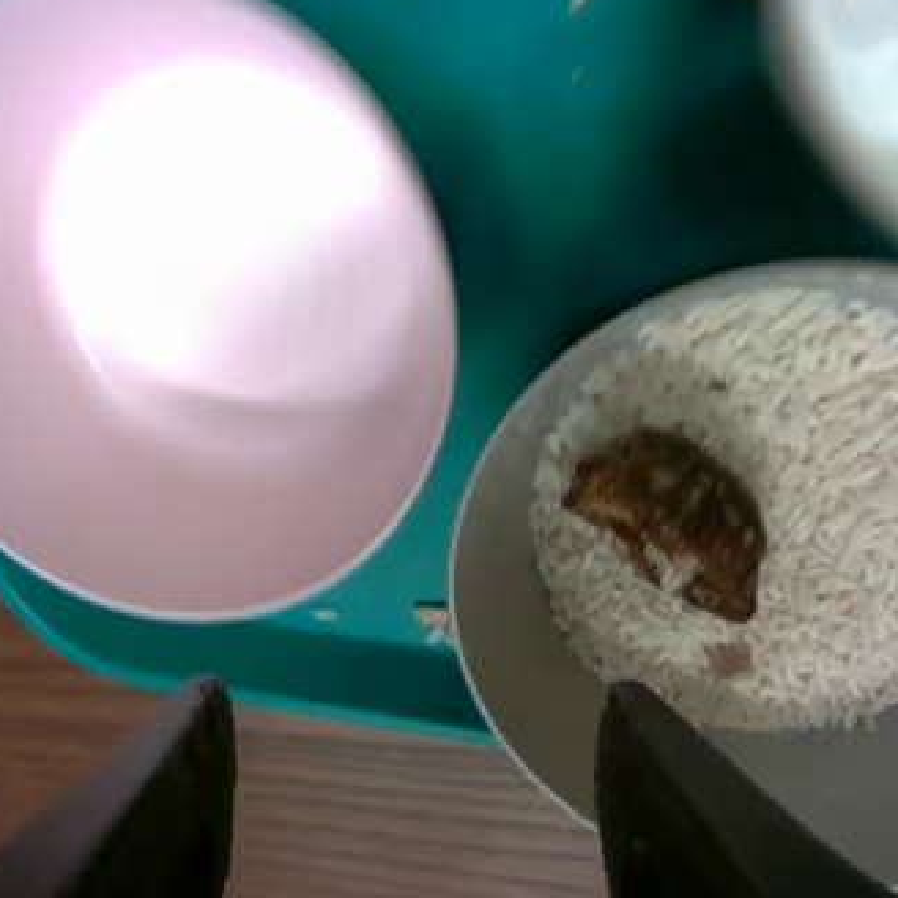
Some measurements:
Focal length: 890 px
What's the approach-axis offset to the bowl seen at (154,297) from the fingertips? A rough figure will do. -> Roughly 0.13 m
How far should the hand move laterally to line up with the bowl seen at (154,297)? A rough figure will do. -> Left 0.06 m
Along the gripper's pointing direction, would the tray seen at (622,171) lie beyond a 0.05 m advance? -> Yes
what's the in-plane offset to the tray seen at (622,171) from the tool tip's line
A rough figure will do. -> Right 0.04 m, then up 0.04 m
